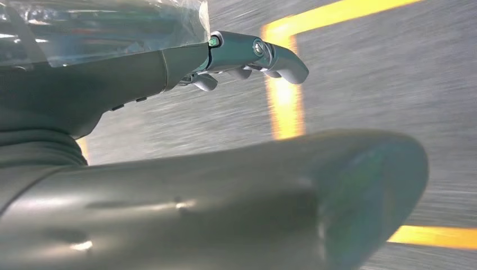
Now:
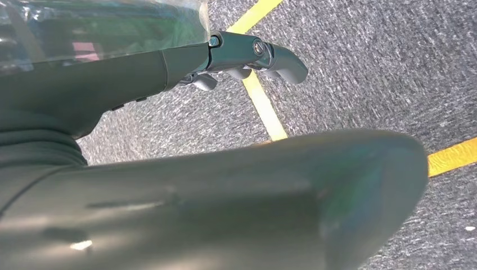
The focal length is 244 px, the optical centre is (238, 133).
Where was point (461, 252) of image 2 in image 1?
out of view
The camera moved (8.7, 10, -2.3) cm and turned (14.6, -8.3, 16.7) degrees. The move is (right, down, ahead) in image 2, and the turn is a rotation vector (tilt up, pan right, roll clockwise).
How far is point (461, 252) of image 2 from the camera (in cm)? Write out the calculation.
Match in image 1: out of view, so can't triangulate
Depth by eye ~ 36.7 cm
